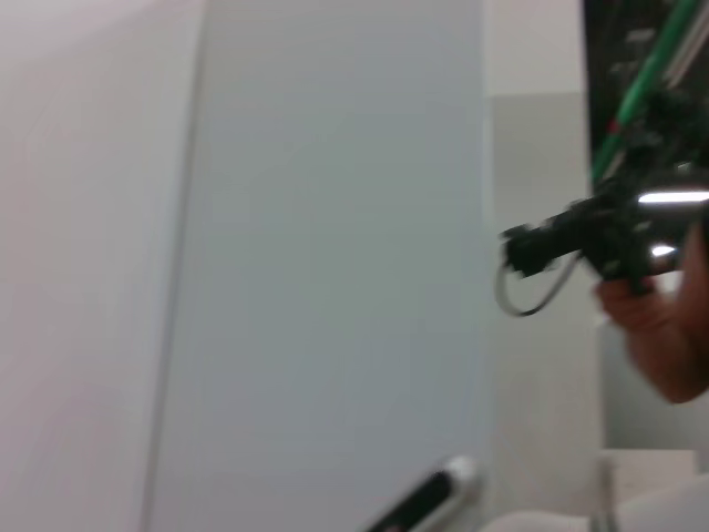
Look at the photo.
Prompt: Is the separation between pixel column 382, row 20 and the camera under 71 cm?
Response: No

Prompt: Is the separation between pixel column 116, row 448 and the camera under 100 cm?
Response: Yes

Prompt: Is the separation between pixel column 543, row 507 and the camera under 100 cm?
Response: No

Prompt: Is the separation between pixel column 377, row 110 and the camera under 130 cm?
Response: Yes

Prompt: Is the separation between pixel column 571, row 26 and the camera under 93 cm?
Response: No

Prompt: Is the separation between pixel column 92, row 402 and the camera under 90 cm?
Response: Yes

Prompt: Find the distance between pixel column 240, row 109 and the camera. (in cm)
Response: Approximately 94.5 cm

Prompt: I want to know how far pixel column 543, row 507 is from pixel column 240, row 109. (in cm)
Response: Approximately 133.1 cm

